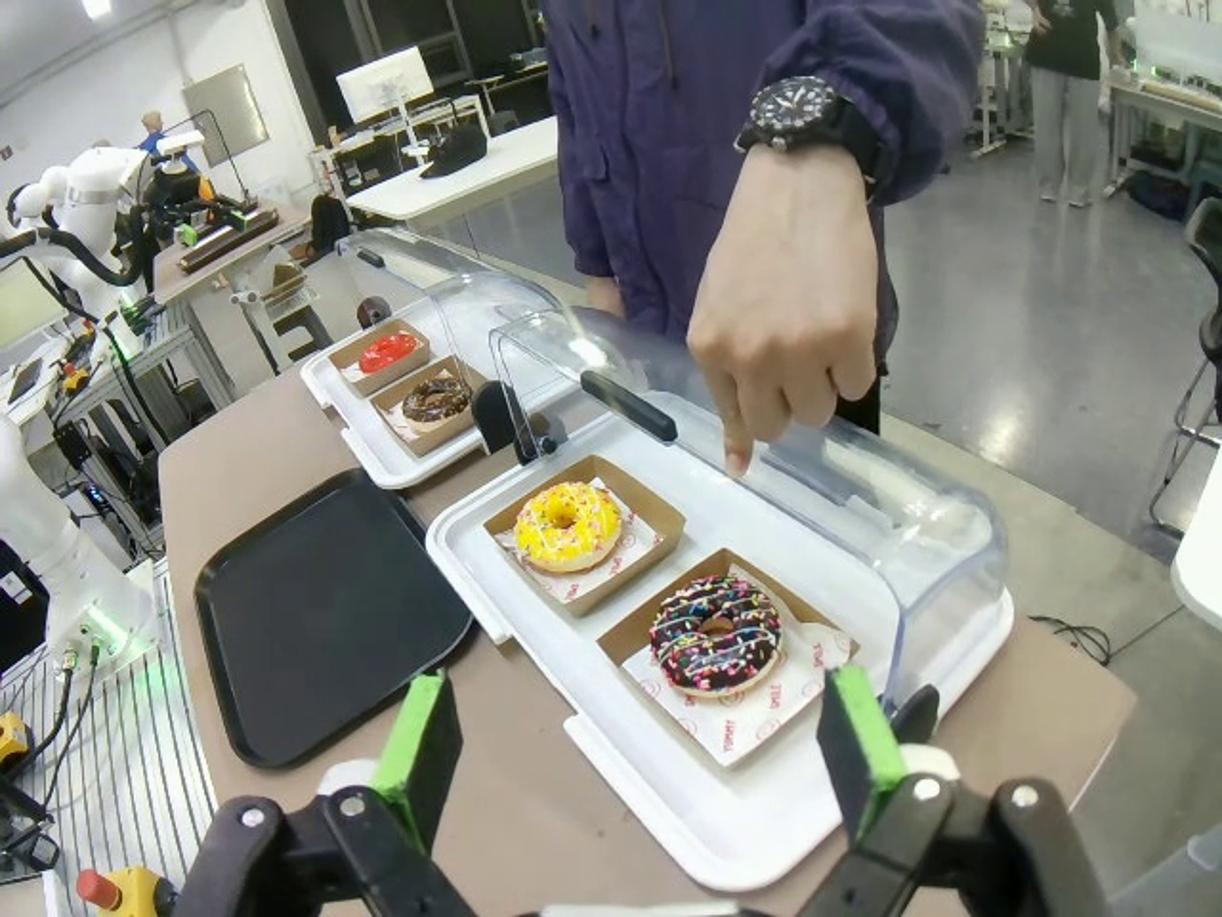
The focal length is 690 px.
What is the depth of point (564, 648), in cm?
52.5
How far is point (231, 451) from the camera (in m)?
0.911
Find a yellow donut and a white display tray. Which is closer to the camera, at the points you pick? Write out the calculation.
Yellow donut: pixel (566, 530), depth: about 58.3 cm
White display tray: pixel (745, 822), depth: about 38.9 cm
Depths: 38.9 < 58.3
Closer to the camera: white display tray
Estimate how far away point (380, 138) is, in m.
3.113
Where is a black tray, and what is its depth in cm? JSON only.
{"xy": [329, 606], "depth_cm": 62.7}
